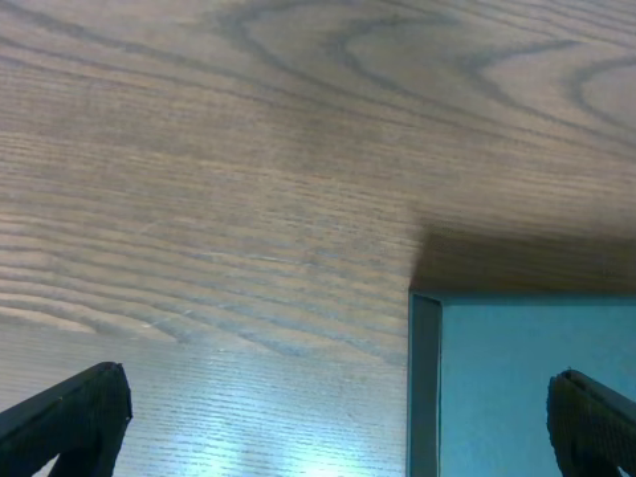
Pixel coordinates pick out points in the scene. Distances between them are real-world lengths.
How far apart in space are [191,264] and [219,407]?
110 mm

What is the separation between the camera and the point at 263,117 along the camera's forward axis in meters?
0.34

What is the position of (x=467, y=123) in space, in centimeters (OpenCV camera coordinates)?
(12.3, -9.4, 34.7)

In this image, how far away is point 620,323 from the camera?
0.841ft

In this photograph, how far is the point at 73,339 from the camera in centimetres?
32.9

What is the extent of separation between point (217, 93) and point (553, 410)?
322 mm

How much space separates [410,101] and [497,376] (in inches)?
8.63

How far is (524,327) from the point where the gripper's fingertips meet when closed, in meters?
0.20

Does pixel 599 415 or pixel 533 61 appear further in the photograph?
pixel 533 61

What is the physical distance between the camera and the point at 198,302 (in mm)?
333

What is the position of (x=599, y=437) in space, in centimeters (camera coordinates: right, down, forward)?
(5.1, 3.6, 7.5)

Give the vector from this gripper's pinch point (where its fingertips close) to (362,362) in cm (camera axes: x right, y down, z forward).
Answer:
(3.0, 6.2, 23.8)

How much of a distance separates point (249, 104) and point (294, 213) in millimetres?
94

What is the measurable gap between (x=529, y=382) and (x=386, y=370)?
0.362 feet

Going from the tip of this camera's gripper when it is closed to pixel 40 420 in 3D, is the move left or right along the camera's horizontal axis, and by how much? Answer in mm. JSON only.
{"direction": "left", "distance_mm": 49}

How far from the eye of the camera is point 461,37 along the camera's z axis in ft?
1.15

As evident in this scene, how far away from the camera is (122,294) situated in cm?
33.2

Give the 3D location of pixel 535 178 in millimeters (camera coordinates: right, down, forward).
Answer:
(180, -50, 346)

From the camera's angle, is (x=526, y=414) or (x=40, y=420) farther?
(x=526, y=414)

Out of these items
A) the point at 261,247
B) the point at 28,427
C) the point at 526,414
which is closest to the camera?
the point at 28,427

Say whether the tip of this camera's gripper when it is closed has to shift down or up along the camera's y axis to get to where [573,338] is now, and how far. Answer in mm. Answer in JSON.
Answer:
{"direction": "down", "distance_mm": 28}

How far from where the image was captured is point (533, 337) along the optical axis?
0.26 metres

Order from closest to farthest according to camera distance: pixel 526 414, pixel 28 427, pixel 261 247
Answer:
1. pixel 28 427
2. pixel 526 414
3. pixel 261 247

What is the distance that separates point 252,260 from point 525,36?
29.4 cm

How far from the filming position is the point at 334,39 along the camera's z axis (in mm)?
348

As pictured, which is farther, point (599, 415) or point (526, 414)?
point (526, 414)

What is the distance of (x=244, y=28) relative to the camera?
0.35 m
